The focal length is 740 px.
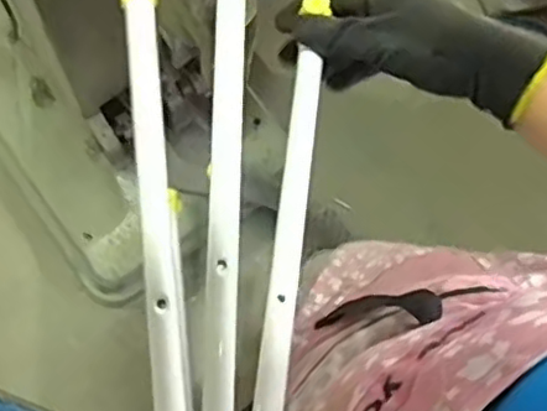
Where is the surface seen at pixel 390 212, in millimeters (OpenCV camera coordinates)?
(298, 17, 1966)

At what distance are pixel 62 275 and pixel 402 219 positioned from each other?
93.6cm

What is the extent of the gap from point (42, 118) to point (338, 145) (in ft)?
2.768

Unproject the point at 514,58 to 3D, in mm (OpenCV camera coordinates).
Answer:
(143, -89, 461)

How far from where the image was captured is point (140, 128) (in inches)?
16.32

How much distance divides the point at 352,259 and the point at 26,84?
0.830 meters

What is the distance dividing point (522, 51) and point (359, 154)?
147.1cm

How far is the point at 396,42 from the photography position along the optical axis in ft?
1.528

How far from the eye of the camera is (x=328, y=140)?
1.934 metres

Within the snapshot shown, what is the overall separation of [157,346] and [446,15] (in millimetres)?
270

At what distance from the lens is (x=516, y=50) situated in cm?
46.0

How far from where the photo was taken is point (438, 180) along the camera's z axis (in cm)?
189.7

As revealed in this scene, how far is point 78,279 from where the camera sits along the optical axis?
1.384 m

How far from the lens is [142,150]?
0.411m

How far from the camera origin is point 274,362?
0.406m

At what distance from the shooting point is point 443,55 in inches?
18.15

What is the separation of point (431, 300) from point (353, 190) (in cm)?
147.9

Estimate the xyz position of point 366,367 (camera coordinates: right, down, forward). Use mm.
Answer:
(42, 75, 350)
